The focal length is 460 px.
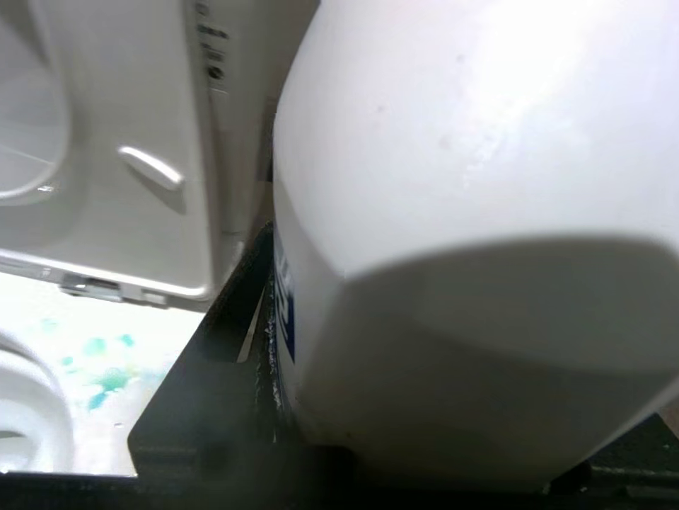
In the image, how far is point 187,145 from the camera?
290 millimetres

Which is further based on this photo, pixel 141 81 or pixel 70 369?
pixel 70 369

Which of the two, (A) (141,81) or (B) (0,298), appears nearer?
(A) (141,81)

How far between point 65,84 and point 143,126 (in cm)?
4.6

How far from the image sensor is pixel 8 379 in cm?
45.5

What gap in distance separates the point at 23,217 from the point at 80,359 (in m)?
0.13

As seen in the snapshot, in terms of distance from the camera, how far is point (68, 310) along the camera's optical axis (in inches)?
16.63

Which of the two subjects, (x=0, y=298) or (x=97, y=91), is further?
(x=0, y=298)

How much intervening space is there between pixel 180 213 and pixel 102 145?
6.8 centimetres

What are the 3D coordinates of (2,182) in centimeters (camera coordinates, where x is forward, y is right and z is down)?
(34.2, -25.2, -5.4)

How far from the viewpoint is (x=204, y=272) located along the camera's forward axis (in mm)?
385

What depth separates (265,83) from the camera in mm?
310

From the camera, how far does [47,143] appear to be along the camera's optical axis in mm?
321

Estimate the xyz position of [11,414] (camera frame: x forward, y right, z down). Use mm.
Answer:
(499, -359, 175)

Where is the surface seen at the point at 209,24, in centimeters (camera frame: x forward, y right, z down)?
(24.7, -7.0, -12.5)

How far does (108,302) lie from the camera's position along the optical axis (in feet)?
1.41

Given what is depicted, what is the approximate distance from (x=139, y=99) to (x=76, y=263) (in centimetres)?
19.1

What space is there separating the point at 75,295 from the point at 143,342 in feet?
0.26

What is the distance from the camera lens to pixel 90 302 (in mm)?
429

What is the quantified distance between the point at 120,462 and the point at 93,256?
0.563 feet

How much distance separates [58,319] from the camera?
0.42m
